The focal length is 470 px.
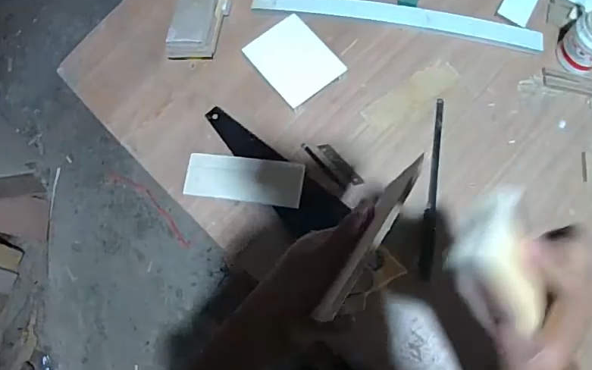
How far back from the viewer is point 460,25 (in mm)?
790

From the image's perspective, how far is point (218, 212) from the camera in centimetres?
75.5

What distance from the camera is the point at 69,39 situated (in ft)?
5.984

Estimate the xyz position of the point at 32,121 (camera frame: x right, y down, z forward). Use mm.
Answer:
(-1131, -292, 1762)

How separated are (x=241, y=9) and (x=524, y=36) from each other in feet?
1.740

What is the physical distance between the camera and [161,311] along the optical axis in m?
1.450

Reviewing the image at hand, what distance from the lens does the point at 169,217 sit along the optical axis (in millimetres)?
1557

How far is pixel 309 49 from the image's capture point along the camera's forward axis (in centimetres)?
78.8

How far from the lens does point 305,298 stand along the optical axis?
0.369 meters

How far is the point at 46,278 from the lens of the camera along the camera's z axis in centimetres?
153.3

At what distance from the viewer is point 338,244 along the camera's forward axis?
0.366 meters

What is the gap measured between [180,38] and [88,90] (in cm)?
23.5

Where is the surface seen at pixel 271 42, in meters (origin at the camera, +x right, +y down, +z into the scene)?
(-0.045, -0.252, 0.800)

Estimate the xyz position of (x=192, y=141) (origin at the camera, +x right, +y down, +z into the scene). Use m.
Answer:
(-0.179, -0.076, 0.792)
